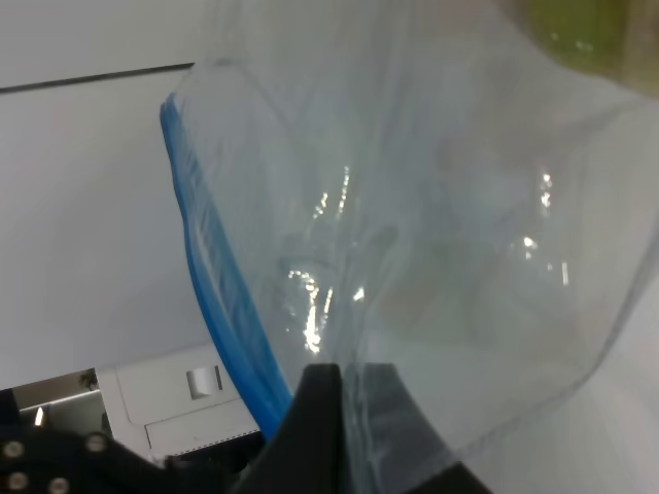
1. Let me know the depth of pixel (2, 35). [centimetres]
54.9
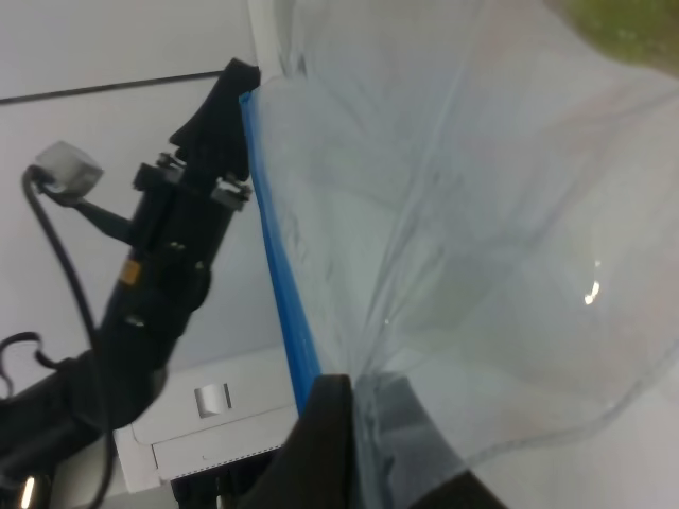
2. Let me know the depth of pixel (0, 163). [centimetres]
60.4
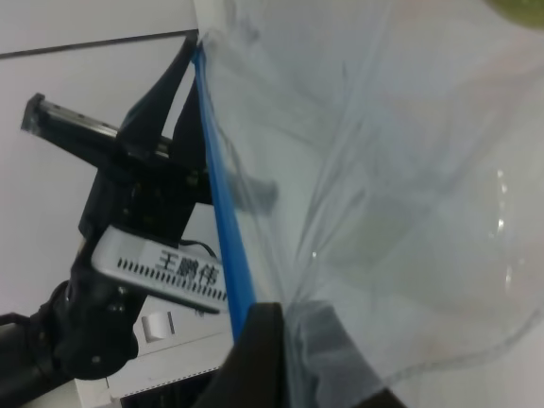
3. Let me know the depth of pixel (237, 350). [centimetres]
9.5
